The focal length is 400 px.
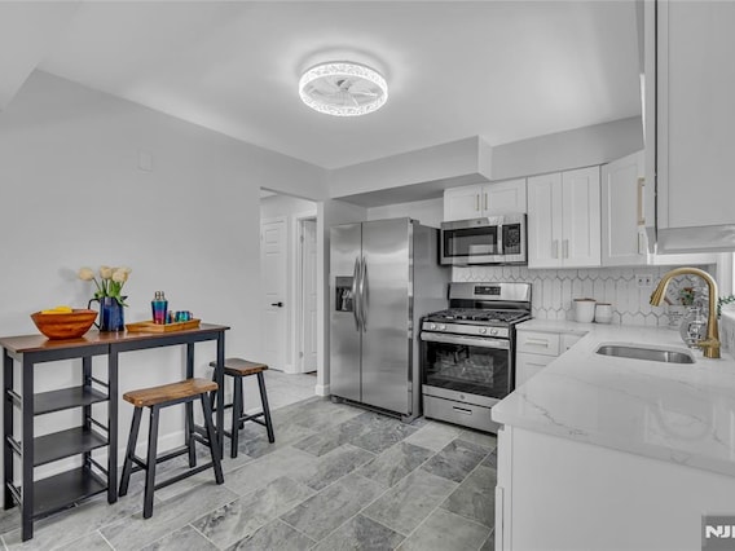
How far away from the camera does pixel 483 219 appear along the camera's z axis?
139 inches

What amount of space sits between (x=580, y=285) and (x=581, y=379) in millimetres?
2326

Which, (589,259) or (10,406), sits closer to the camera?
(10,406)

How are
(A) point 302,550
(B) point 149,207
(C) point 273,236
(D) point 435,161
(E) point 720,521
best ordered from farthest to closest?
(C) point 273,236 → (D) point 435,161 → (B) point 149,207 → (A) point 302,550 → (E) point 720,521

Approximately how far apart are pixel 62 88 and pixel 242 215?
1408mm

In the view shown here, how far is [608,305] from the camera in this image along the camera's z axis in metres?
3.26

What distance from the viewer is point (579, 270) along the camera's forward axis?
345 cm

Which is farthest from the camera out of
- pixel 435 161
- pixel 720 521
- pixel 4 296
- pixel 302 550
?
pixel 435 161

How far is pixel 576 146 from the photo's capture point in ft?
10.3

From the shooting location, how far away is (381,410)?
372 cm

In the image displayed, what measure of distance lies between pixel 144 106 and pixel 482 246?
2.83m

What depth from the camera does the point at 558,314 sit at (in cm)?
353

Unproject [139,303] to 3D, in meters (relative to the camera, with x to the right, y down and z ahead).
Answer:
(-1.56, 0.19, 2.76)

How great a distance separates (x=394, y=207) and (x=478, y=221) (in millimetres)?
1351

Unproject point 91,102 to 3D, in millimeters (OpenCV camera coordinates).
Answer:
(-1743, -1091, 2541)

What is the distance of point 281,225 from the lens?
540cm

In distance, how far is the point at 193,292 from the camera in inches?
121

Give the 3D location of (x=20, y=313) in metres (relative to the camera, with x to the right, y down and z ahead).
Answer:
(-1.94, 0.21, 2.26)

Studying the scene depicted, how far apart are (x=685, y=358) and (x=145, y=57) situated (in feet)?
10.8

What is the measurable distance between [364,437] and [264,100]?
258 cm

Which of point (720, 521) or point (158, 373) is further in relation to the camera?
point (158, 373)

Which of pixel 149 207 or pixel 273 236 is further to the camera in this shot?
pixel 273 236

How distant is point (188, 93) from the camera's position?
8.58 ft
